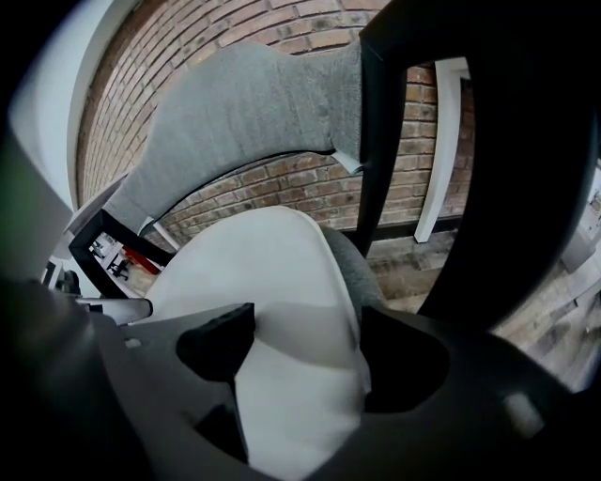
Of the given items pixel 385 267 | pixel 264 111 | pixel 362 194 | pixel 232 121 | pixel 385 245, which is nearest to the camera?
pixel 362 194

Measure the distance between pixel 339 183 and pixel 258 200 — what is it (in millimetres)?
336

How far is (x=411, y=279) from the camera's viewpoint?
0.51 m

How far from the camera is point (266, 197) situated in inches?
22.37

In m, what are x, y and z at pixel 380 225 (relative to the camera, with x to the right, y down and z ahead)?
(0.365, -0.055, 0.614)

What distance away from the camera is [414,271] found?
521mm

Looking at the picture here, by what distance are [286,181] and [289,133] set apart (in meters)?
0.32

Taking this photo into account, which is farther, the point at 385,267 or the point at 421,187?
the point at 385,267

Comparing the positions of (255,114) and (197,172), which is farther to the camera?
(197,172)

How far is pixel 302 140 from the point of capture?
18.5 cm

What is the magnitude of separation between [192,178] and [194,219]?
570 mm

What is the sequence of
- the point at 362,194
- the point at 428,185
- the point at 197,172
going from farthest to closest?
the point at 428,185 → the point at 197,172 → the point at 362,194

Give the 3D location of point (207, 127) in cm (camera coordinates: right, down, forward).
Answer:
(-18.8, -21.7, 20.6)

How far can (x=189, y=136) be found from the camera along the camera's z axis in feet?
0.68

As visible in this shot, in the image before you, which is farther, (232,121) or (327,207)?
(327,207)

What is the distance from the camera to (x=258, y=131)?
0.682 ft

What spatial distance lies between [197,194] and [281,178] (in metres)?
0.43

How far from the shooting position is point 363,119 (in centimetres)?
8.9

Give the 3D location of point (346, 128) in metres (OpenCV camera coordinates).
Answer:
(0.041, -0.103, 0.112)

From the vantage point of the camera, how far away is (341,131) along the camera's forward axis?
0.397 feet

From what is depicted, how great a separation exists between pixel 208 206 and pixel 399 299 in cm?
95.2

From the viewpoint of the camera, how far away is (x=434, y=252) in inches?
20.96

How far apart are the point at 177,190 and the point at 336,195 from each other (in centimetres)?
50.7
